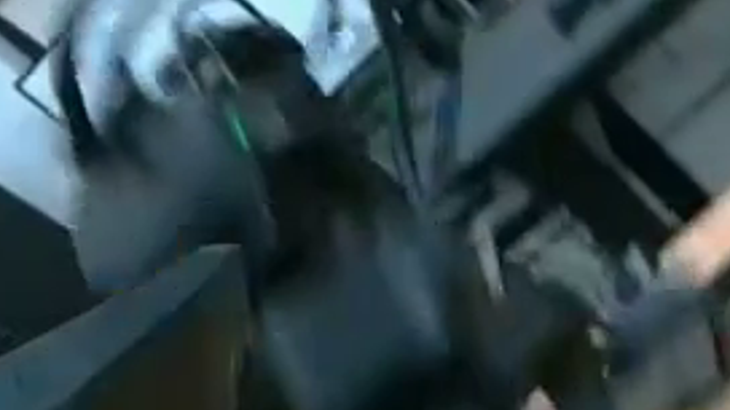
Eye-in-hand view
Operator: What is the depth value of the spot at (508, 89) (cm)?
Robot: 107.3
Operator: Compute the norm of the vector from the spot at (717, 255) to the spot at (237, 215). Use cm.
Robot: 58.4
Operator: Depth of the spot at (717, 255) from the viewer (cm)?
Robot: 72.5
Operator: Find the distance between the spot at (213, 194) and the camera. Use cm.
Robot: 24.9
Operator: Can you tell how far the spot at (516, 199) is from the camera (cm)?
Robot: 104.8
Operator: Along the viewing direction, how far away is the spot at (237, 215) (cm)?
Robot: 25.1
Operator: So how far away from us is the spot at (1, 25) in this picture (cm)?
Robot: 370.9
